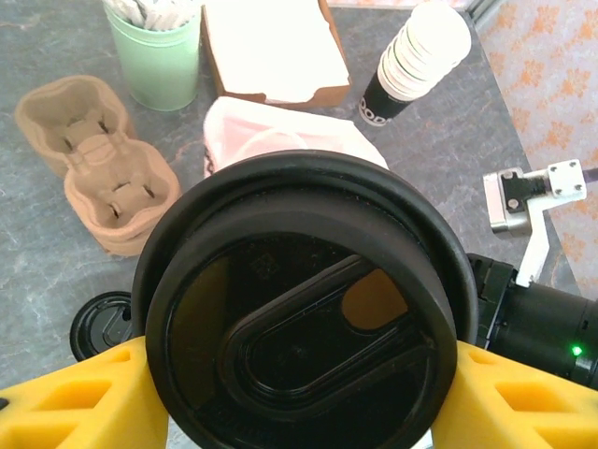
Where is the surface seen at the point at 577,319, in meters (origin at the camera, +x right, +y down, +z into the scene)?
(0.153, 0.051, 0.196)

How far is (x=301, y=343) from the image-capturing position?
8.5 centimetres

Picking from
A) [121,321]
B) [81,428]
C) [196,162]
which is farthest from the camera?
[196,162]

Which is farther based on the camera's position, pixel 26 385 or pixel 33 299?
pixel 33 299

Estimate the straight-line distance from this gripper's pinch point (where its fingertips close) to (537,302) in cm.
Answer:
17.9

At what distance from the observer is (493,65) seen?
2.693 ft

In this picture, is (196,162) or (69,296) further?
(196,162)

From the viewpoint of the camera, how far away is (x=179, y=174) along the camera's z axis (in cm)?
52.8

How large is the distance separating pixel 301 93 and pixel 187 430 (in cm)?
54.4

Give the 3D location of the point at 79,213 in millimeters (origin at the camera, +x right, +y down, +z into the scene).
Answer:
(-220, -12, 374)

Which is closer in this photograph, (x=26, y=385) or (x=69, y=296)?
(x=26, y=385)

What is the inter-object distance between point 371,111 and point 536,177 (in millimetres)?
421

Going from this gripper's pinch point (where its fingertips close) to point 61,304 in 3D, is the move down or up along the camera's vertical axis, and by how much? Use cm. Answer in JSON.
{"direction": "down", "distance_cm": 6.2}

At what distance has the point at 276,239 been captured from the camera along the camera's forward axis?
77mm

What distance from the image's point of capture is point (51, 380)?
0.233 feet

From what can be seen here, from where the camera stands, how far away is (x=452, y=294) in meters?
0.09

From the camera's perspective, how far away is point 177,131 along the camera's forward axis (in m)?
0.55

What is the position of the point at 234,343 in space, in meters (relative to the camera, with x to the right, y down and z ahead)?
(-0.013, 0.026, 0.082)

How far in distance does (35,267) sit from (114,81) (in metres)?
0.28

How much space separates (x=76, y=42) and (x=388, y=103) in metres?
0.48

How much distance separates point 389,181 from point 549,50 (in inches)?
33.38

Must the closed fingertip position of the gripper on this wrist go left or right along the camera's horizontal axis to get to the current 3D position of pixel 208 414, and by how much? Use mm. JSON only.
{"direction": "left", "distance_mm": 22}

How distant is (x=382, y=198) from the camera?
0.276 feet

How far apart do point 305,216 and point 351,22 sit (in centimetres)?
74.2

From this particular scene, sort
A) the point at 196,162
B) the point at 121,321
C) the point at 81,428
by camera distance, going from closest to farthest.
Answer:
the point at 81,428, the point at 121,321, the point at 196,162

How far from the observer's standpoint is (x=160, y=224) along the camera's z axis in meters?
0.09

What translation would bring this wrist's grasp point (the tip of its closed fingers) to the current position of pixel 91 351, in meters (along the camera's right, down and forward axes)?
(-0.229, 0.106, 0.314)
